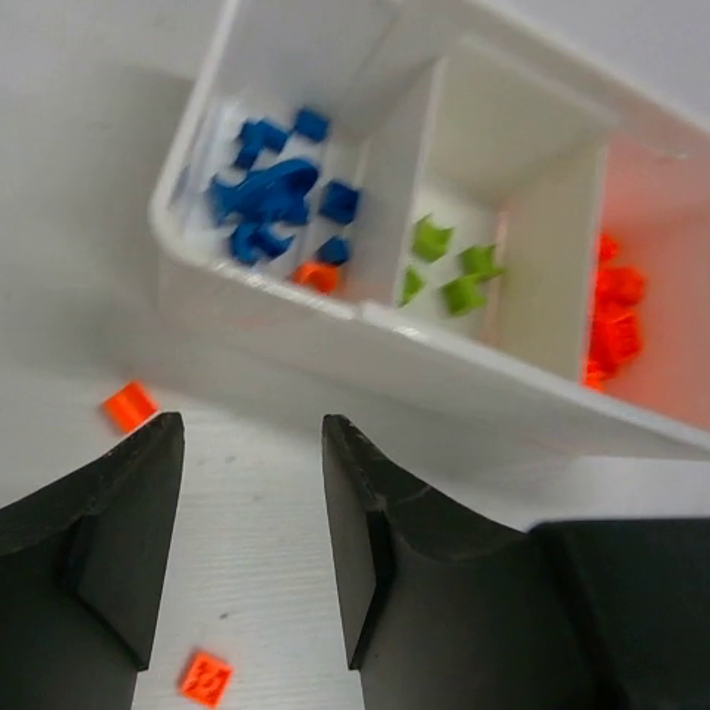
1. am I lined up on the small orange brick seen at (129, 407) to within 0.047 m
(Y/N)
N
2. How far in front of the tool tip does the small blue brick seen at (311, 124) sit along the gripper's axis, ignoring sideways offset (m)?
0.185 m
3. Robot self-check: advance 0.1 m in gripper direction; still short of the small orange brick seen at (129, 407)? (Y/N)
N
